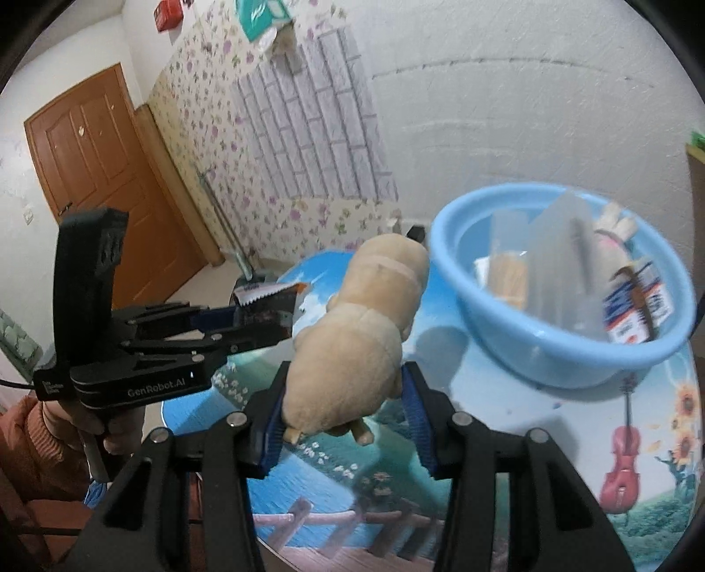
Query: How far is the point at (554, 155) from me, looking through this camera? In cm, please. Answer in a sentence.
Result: Along the camera's viewing axis, the point at (554, 155) is 43.8 cm out.
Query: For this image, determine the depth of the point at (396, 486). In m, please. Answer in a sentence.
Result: Relative to the camera, the point at (396, 486) sits at a depth of 0.151 m.
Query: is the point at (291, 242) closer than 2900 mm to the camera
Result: Yes
